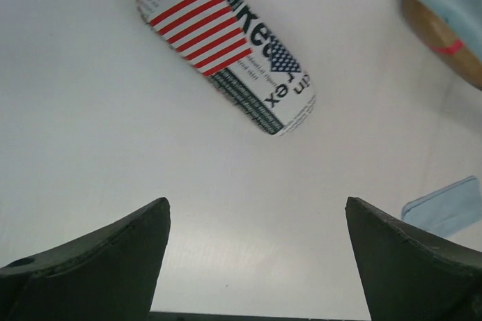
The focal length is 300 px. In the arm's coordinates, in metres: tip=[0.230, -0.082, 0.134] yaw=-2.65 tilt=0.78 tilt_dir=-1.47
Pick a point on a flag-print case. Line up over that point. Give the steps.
Flag-print case: at (217, 34)
Going straight down, the gripper lands at: (208, 166)
Gap right in the image: about 0.002 m
Gap up in the image: about 0.102 m
Image right, in the arm's axes = (cos(yaw), sin(yaw)) = (cos(-2.65), sin(-2.65)) = (-0.882, -0.472)
Image up, in the arm's axes = (-sin(yaw), cos(yaw)) = (0.472, -0.882)
Move = gap right * image right + gap up * image up = 0.002 * (-0.882, -0.472) + 0.102 * (0.472, -0.882) = (0.046, -0.091) m
Target = tip + move = (0.230, -0.082) + (0.046, -0.091) = (0.276, -0.173) m
Distance to move = sqrt(0.046^2 + (-0.091)^2) = 0.102 m
Already lined up (within 0.02 m)? 0.102 >= 0.02, so no
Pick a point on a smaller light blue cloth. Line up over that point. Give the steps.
Smaller light blue cloth: at (447, 210)
Going straight down, the gripper lands at: (208, 166)
Gap right in the image: about 0.308 m
Gap up in the image: about -0.077 m
Image right, in the arm's axes = (cos(yaw), sin(yaw)) = (cos(-2.65), sin(-2.65)) = (-0.882, -0.472)
Image up, in the arm's axes = (-sin(yaw), cos(yaw)) = (0.472, -0.882)
Move = gap right * image right + gap up * image up = 0.308 * (-0.882, -0.472) + (-0.077) * (0.472, -0.882) = (-0.308, -0.077) m
Target = tip + move = (0.230, -0.082) + (-0.308, -0.077) = (-0.078, -0.159) m
Distance to move = sqrt((-0.308)^2 + (-0.077)^2) = 0.317 m
Already lined up (within 0.02 m)? 0.317 >= 0.02, so no
